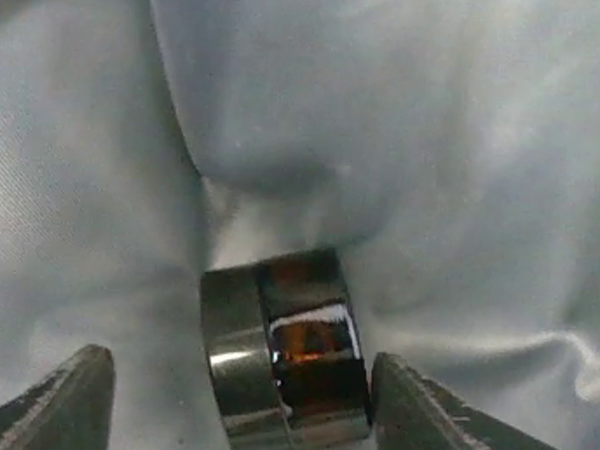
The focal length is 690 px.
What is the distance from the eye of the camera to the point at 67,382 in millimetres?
117

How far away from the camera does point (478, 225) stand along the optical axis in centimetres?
15.5

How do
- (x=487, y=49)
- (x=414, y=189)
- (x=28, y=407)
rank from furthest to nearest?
1. (x=414, y=189)
2. (x=487, y=49)
3. (x=28, y=407)

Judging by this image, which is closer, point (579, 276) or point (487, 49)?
point (487, 49)

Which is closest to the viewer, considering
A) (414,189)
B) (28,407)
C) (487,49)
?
(28,407)

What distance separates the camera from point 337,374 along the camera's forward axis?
14.2 centimetres

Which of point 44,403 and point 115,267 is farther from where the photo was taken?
point 115,267

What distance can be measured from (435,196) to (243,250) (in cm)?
5.4

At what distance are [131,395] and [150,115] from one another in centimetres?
7.2

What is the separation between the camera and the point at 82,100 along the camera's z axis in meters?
0.117

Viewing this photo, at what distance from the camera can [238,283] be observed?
15.1 centimetres

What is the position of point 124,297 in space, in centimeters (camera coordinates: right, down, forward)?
(-4.3, 1.8, 16.3)

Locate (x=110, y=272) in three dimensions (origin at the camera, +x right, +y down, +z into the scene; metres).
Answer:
(-0.044, 0.011, 0.155)

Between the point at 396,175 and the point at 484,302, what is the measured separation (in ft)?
0.147

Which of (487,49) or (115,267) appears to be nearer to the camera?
(487,49)

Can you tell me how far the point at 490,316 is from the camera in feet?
0.568

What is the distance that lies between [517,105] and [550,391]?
7.9cm

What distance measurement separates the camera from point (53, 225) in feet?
0.426

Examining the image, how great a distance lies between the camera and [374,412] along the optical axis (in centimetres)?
14.7

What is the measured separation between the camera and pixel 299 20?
0.396 feet

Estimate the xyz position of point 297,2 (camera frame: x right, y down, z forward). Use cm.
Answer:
(-0.1, -3.7, 11.8)

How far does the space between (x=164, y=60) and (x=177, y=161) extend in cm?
3.3

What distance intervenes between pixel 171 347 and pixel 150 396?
1.3 centimetres
